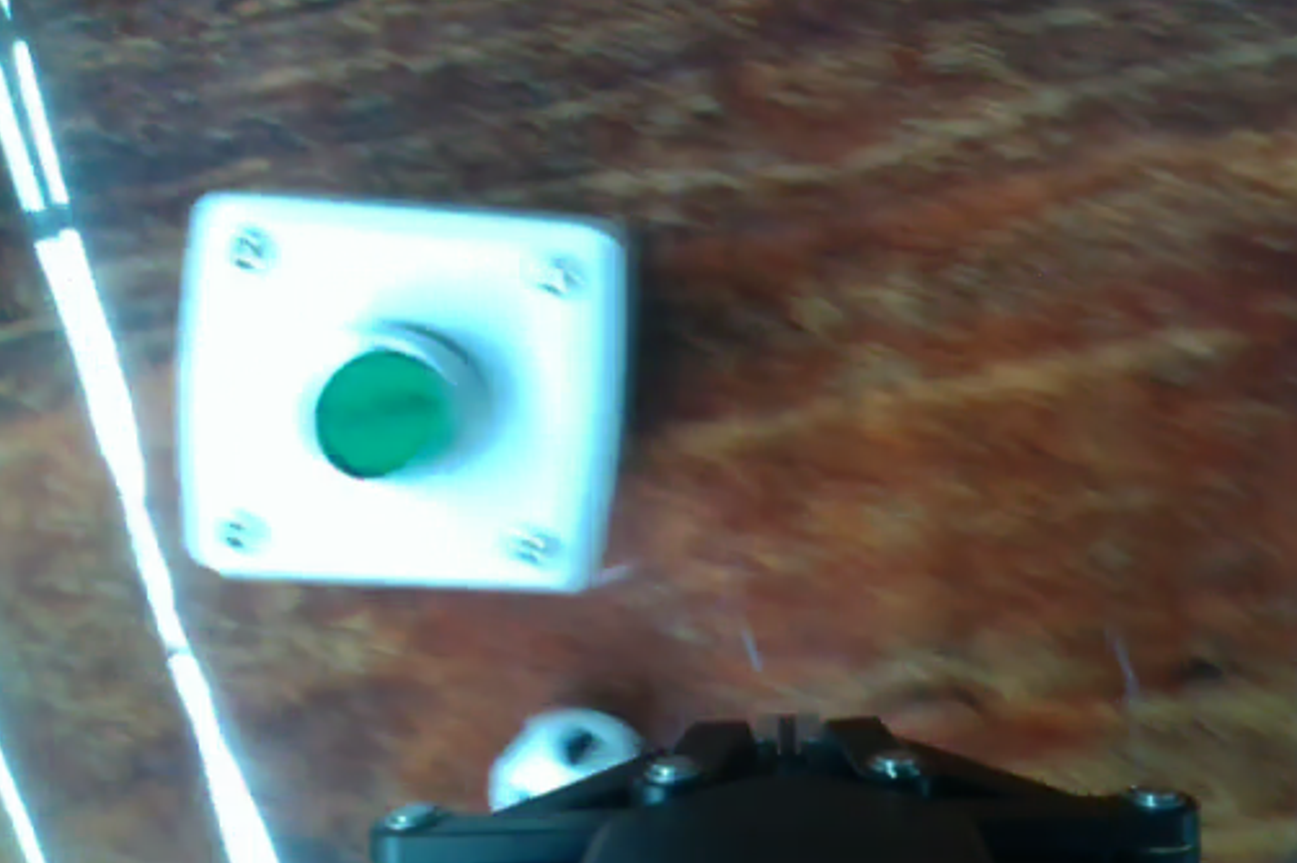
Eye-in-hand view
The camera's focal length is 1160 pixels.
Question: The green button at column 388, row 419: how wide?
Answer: ~2.4 centimetres.

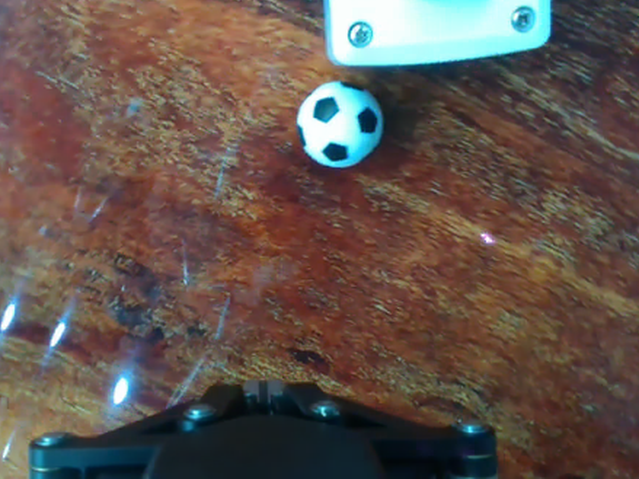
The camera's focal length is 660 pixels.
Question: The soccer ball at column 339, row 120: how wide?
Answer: ~3.5 centimetres.

